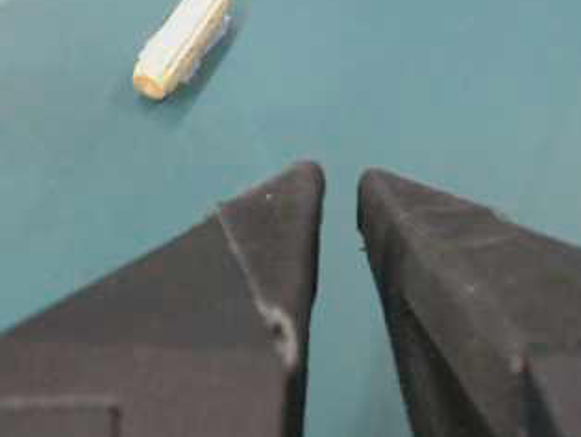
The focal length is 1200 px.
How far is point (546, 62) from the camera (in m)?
0.241
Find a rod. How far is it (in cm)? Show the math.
Position in the image: (180, 39)
Endpoints: (161, 26), (206, 59)
Apparent span = sqrt((206 - 161)^2 + (59 - 26)^2) = 56 px
Physical span: about 1.1 cm
Distance = focal length * physical span / apparent span = 1200 * 1.1 / 56 = 23.6 cm
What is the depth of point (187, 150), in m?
0.217
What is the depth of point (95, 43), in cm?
22.6
